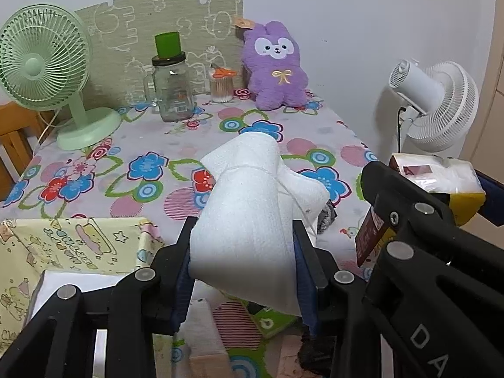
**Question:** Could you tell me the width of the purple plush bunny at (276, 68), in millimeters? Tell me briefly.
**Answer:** Side to side, the width of the purple plush bunny at (276, 68) is about 122 mm.

